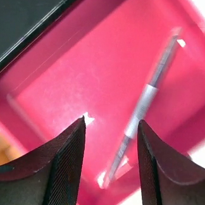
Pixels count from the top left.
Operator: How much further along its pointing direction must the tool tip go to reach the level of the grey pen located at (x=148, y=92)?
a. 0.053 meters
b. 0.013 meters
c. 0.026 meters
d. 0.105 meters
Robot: a.
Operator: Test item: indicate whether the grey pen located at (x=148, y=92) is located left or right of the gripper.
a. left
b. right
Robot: b.
